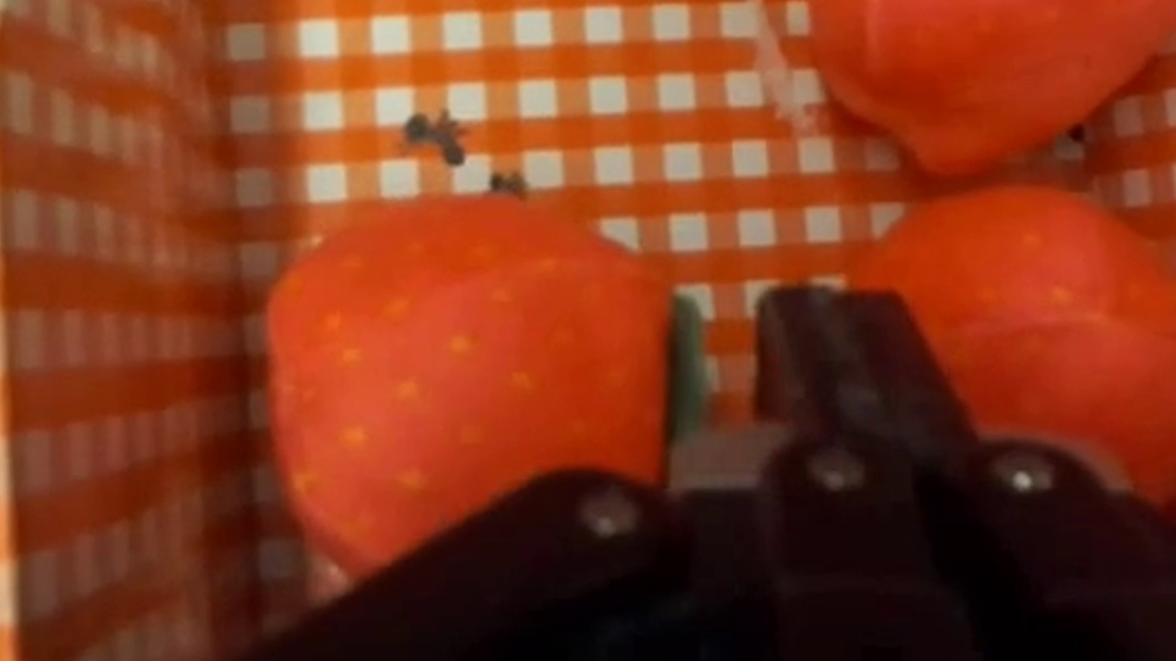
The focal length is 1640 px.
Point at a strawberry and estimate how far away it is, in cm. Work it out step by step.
Position in the image: (473, 314)
Edge pixels: (273, 422), (673, 296)
Apparent size = √((673 - 273)² + (422 - 296)²) = 419 px
Physical size ≈ 5.2 cm
Distance = focal length × physical size / apparent size = 1640 × 5.2 / 419 = 20.4 cm
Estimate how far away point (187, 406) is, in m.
0.197
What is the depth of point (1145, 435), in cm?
20.4
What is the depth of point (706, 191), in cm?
24.1
